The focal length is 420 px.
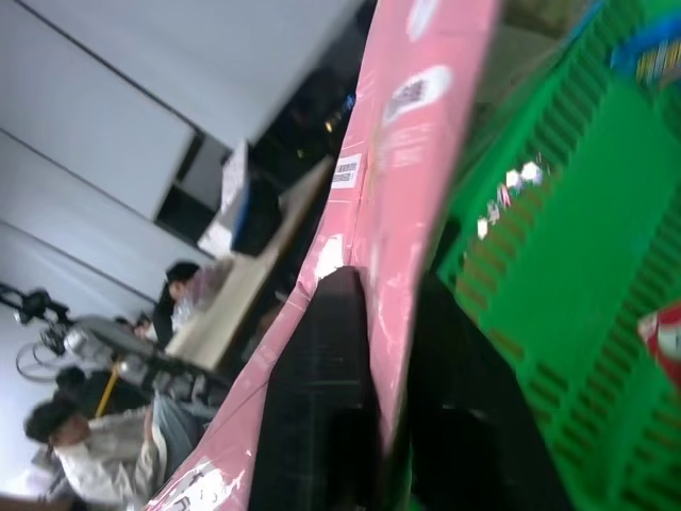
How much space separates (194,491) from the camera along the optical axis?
0.300 feet

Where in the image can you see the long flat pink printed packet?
[410,160]

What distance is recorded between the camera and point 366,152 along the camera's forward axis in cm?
13.1

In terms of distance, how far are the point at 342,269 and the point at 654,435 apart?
22.6 centimetres

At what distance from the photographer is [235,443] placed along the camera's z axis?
94 mm

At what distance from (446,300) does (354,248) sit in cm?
4.0

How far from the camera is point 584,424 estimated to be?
0.23m

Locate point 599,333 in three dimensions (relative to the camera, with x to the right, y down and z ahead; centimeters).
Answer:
(14.7, 4.4, 23.5)

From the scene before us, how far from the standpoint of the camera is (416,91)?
0.08 metres

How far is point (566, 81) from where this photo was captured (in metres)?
0.25

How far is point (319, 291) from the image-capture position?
7.8 centimetres

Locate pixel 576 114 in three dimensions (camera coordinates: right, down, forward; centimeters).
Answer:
(14.2, -8.6, 25.1)

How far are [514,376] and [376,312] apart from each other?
2.3 cm

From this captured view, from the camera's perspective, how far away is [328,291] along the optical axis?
7.8 cm
